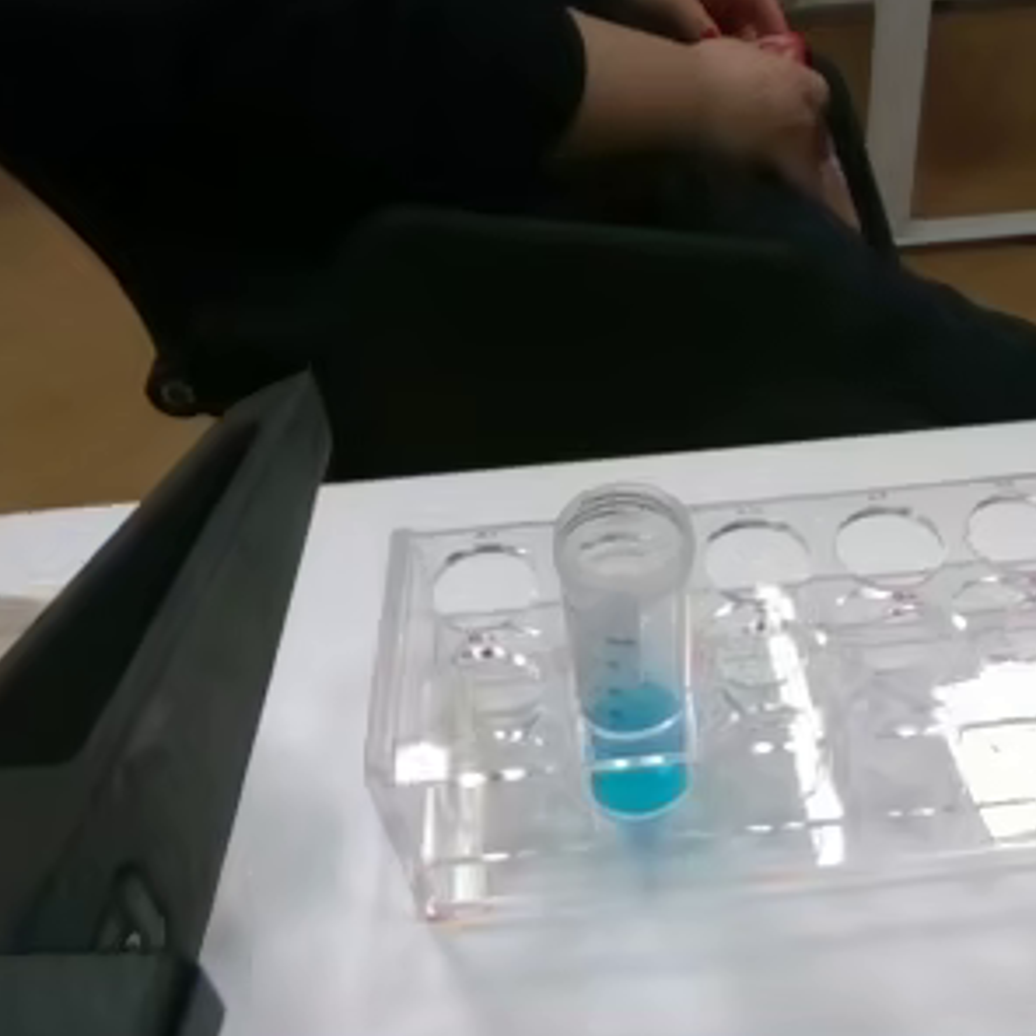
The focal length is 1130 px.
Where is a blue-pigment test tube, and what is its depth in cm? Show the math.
Pixel: (624, 523)
Opposite edges: (571, 661), (689, 643)
Span in pixels = sqrt((689 - 571)**2 + (661 - 643)**2) = 119 px
Real span ~ 2.7 cm
Depth = focal length * real span / span in pixels = 1130 * 2.7 / 119 = 25.6 cm
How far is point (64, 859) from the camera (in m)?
0.075
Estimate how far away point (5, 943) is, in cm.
7.0
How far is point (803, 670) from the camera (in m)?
0.351
